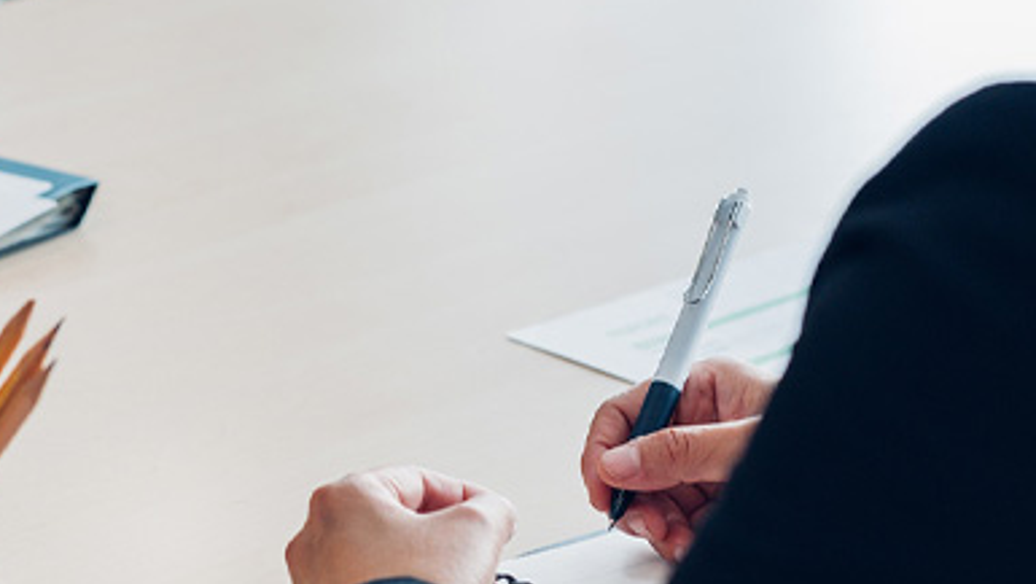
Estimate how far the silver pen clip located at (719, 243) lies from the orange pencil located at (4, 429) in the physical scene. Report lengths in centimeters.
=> 39.9
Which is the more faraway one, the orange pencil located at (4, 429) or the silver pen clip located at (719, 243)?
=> silver pen clip
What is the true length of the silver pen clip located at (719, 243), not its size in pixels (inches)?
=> 2.0
